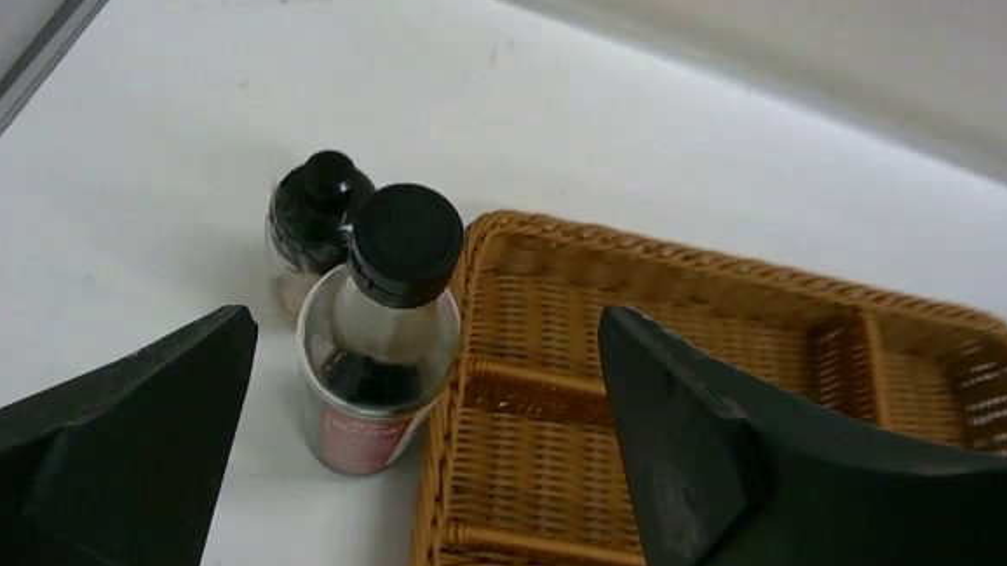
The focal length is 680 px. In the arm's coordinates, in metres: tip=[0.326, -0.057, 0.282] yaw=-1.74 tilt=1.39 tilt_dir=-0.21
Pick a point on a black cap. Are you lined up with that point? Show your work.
Black cap: at (406, 246)
Going straight down, the gripper lands at: (342, 503)
Offset right in the picture ≈ 0.000 m
Offset up in the picture ≈ 0.032 m
Picture right, in the arm's axes = (cos(yaw), sin(yaw)) = (cos(-1.74), sin(-1.74)) = (-0.168, -0.986)
Picture up, in the arm's axes = (-sin(yaw), cos(yaw)) = (0.986, -0.168)
Move = offset right · picture right + offset up · picture up = 0.000 · (-0.168, -0.986) + 0.032 · (0.986, -0.168) = (0.032, -0.005) m
New position = tip + move = (0.326, -0.057) + (0.032, -0.005) = (0.358, -0.062) m
Length of the move = √(0.032² + (-0.005)²) = 0.032 m
Lined up (within 0.02 m)? 0.032 ≥ 0.02, so no
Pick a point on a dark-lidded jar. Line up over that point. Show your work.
Dark-lidded jar: at (378, 319)
Going straight down, the gripper lands at: (342, 503)
Offset right in the picture ≈ -0.003 m
Offset up in the picture ≈ 0.028 m
Picture right, in the arm's axes = (cos(yaw), sin(yaw)) = (cos(-1.74), sin(-1.74)) = (-0.168, -0.986)
Picture up, in the arm's axes = (-sin(yaw), cos(yaw)) = (0.986, -0.168)
Move = offset right · picture right + offset up · picture up = -0.003 · (-0.168, -0.986) + 0.028 · (0.986, -0.168) = (0.028, -0.002) m
New position = tip + move = (0.326, -0.057) + (0.028, -0.002) = (0.354, -0.059) m
Length of the move = √(0.028² + (-0.002)²) = 0.028 m
Lined up before moving (within 0.02 m)? 0.028 ≥ 0.02, so no
